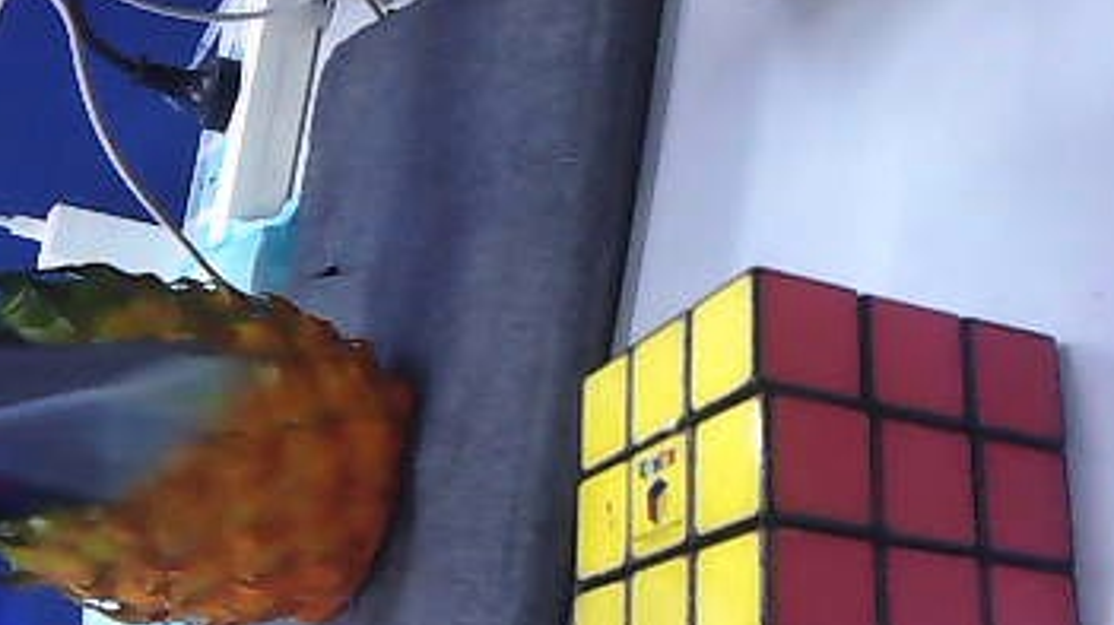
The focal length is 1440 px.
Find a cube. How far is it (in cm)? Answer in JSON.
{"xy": [826, 486], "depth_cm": 20.7}
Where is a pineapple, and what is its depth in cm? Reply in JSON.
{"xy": [261, 518], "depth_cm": 41.5}
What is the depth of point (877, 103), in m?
0.299
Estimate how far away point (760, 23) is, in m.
0.349
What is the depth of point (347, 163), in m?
0.563
